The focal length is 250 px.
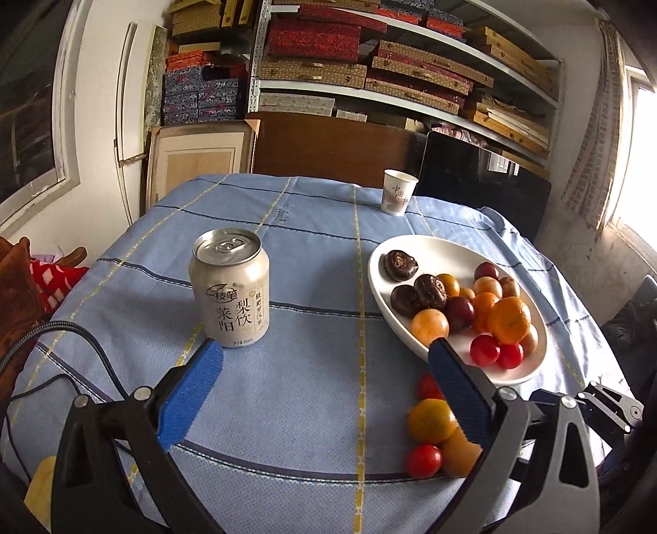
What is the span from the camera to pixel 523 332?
18.2 centimetres

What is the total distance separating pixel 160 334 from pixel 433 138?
1319 millimetres

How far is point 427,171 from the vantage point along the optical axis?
114.5cm

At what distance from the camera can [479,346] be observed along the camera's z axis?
0.668 ft

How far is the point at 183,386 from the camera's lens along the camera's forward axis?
0.073 m

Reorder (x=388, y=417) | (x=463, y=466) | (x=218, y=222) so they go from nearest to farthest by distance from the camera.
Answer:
(x=463, y=466)
(x=388, y=417)
(x=218, y=222)

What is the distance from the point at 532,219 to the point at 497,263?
1.303m

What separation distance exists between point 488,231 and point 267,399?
614 mm

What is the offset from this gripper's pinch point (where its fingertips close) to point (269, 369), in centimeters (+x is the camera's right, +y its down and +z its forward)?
(-4.7, 4.8, 6.7)

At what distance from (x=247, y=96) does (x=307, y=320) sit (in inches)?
51.77

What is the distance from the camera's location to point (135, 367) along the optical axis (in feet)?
0.536

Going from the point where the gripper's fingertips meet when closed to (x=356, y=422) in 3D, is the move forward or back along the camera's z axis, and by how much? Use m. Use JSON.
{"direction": "forward", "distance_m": 0.038}

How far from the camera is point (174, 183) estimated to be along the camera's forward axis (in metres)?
1.153

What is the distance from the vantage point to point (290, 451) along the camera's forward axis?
143 mm

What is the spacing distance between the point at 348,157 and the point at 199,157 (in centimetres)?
78.2

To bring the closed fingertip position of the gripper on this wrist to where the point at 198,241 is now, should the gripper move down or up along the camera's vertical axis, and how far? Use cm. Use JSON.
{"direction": "up", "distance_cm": 5.7}

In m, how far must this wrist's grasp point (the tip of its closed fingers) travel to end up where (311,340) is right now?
0.104

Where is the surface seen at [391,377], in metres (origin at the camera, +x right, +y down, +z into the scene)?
(0.059, 0.094, 0.205)

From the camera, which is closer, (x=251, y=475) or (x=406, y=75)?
(x=251, y=475)

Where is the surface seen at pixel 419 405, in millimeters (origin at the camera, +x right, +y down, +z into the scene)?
(70, 101, 161)

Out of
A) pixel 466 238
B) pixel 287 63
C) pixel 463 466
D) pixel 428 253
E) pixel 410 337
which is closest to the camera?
pixel 463 466

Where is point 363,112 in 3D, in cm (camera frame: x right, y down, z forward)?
(21.2, -87.5, 118.9)

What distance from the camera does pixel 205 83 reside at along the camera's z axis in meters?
1.015

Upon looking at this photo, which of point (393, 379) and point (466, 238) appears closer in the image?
point (393, 379)

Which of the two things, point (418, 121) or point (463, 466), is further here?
point (418, 121)

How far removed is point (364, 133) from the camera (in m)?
1.141

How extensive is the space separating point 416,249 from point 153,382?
356 mm
